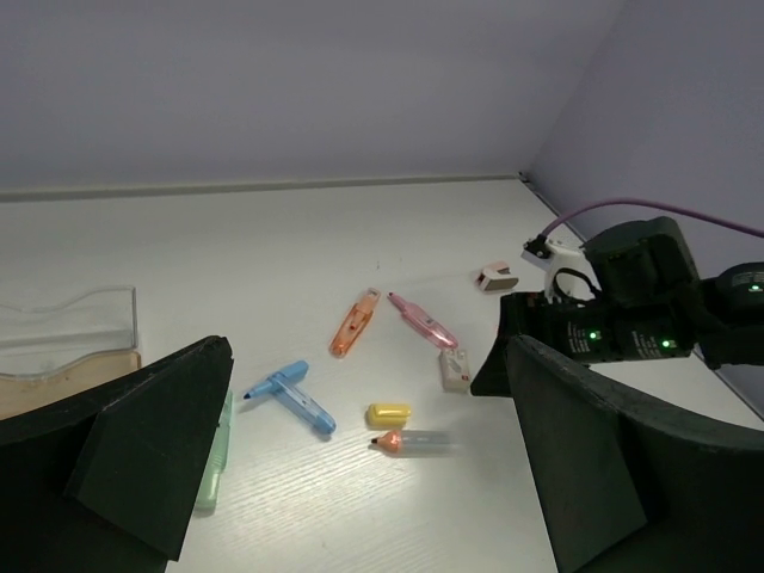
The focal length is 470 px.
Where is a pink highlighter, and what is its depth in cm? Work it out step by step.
Location: (425, 325)
Edge pixels: (389, 293), (452, 347)
Size in the image = √((452 - 389)² + (347 - 293)²) = 83 px
True size ≈ 11.1 cm
Depth = focal length × true size / size in the image = 470 × 11.1 / 83 = 62.9 cm
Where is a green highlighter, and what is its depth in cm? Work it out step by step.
Location: (210, 490)
Edge pixels: (203, 511), (232, 398)
Size in the image = √((232 - 203)² + (511 - 398)²) = 117 px
True size ≈ 10.7 cm
Depth = focal length × true size / size in the image = 470 × 10.7 / 117 = 43.0 cm
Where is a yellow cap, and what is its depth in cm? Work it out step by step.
Location: (383, 414)
Edge pixels: (367, 414), (410, 414)
Size in the image = 410 - 367 = 43 px
True size ≈ 4.6 cm
Depth = focal length × true size / size in the image = 470 × 4.6 / 43 = 50.3 cm
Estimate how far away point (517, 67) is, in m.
0.83
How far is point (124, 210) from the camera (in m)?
0.60
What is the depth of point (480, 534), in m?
0.45
